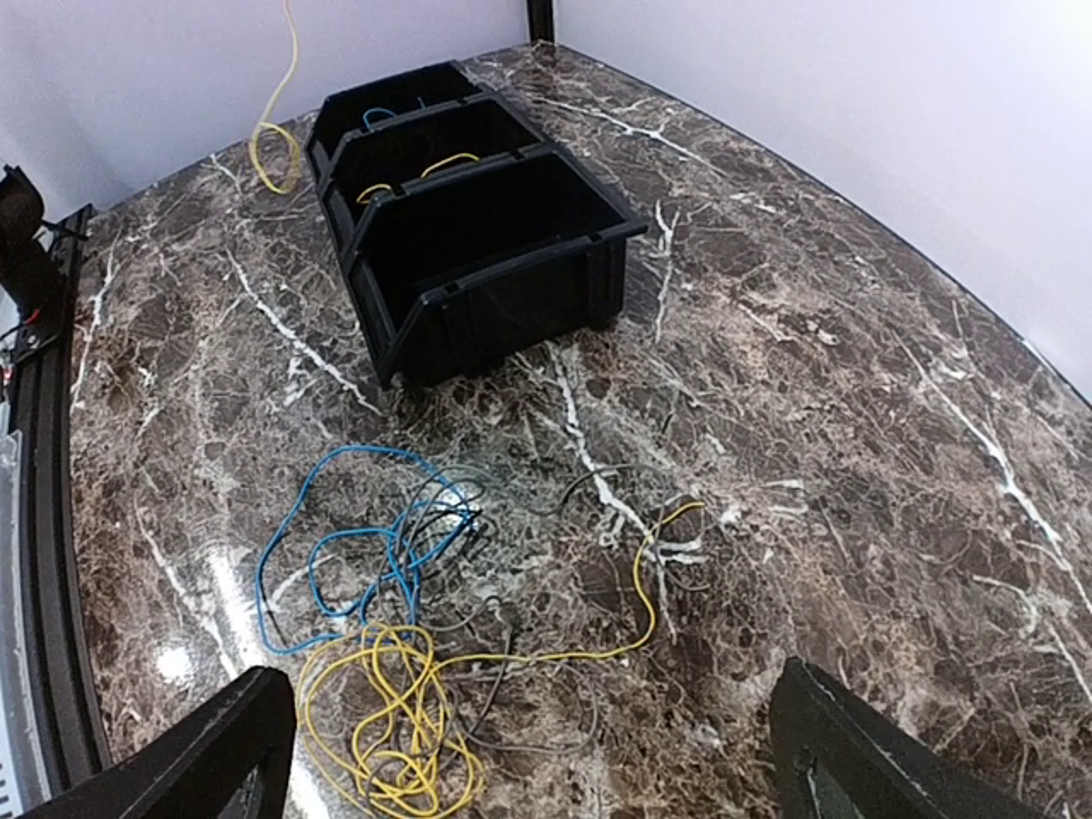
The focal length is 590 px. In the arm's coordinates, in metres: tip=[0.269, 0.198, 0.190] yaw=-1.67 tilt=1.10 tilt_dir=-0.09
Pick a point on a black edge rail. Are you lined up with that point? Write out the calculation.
Black edge rail: at (62, 686)
Where the gripper would land if lowered vertically: (546, 761)
Offset right in the picture ≈ -0.297 m
Offset up in the picture ≈ 0.004 m
Picture right, in the arm's axes = (cos(yaw), sin(yaw)) = (cos(-1.67), sin(-1.67)) = (-0.099, -0.995)
Picture up, in the arm's axes = (-sin(yaw), cos(yaw)) = (0.995, -0.099)
Move = offset right × picture right + offset up × picture up = -0.297 × (-0.099, -0.995) + 0.004 × (0.995, -0.099) = (0.033, 0.295) m
Goal = tip + move = (0.269, 0.198) + (0.033, 0.295) = (0.302, 0.493) m
Distance to move = √(0.033² + 0.295²) = 0.297 m
Lined up (within 0.02 m)? 0.297 ≥ 0.02, so no
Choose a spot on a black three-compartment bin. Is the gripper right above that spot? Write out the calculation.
Black three-compartment bin: at (480, 243)
Where the gripper would land if lowered vertically: (546, 761)
Offset right in the picture ≈ -0.043 m
Offset up in the picture ≈ 0.344 m
Picture right, in the arm's axes = (cos(yaw), sin(yaw)) = (cos(-1.67), sin(-1.67)) = (-0.099, -0.995)
Picture up, in the arm's axes = (-sin(yaw), cos(yaw)) = (0.995, -0.099)
Move = offset right × picture right + offset up × picture up = -0.043 × (-0.099, -0.995) + 0.344 × (0.995, -0.099) = (0.347, 0.009) m
Goal = tip + move = (0.269, 0.198) + (0.347, 0.009) = (0.616, 0.207) m
Distance to move = √(0.347² + 0.009²) = 0.347 m
Lined up (within 0.02 m)? 0.347 ≥ 0.02, so no
